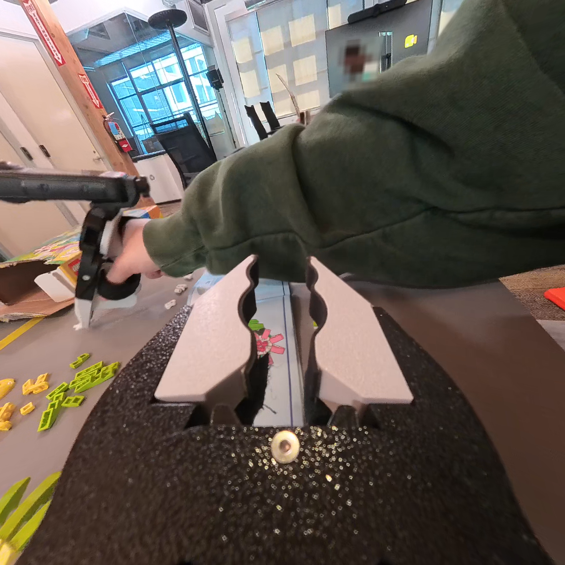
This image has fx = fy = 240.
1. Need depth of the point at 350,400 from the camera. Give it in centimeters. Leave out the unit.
6.5
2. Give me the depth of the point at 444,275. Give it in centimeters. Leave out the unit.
21.3
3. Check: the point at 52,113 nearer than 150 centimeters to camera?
No.
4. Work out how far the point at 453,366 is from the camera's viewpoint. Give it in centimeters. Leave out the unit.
16.9
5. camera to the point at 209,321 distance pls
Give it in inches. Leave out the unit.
3.4
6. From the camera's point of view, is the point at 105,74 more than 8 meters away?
No.
